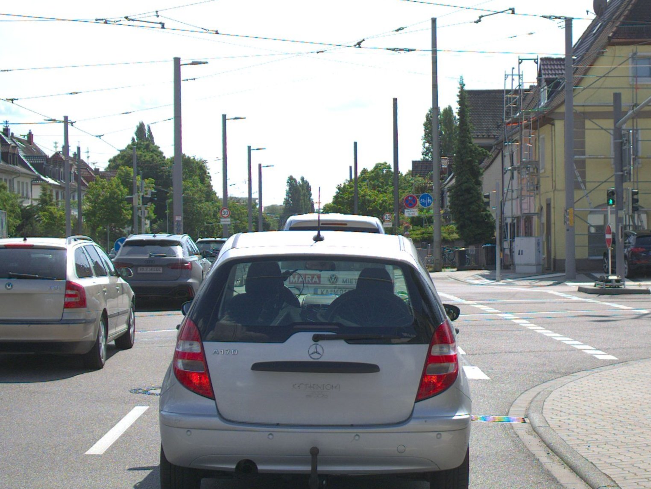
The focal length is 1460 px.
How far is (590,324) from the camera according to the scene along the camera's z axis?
2467cm

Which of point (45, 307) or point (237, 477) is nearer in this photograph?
point (237, 477)

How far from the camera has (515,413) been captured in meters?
13.3

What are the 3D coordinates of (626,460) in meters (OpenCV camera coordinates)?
(2.09, 1.49, 10.14)

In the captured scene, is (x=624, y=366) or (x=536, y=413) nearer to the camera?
(x=536, y=413)

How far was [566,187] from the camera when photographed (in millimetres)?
56937

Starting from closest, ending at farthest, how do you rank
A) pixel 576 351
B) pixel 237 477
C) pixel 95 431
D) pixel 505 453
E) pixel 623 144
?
pixel 237 477
pixel 505 453
pixel 95 431
pixel 576 351
pixel 623 144

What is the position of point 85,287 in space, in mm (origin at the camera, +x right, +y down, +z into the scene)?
(-2500, 448, 15289)

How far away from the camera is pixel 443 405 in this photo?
7737 millimetres

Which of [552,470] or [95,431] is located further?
[95,431]

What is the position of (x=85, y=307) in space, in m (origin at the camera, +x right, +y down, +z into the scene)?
(-2.51, 0.66, 15.38)

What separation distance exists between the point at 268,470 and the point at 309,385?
48cm

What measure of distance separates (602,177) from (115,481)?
49091 millimetres

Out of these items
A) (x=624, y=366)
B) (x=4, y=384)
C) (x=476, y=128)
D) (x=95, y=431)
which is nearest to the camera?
(x=95, y=431)

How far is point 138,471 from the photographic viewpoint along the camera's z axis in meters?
9.68

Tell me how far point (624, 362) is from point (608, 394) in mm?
4044

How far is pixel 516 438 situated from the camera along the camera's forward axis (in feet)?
37.5

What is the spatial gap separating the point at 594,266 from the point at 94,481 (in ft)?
160

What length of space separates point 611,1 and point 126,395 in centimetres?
5461

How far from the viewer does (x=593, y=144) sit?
5669 cm

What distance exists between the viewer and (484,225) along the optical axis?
77.8 meters

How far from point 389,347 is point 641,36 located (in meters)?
50.9

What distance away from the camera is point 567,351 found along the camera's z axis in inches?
771
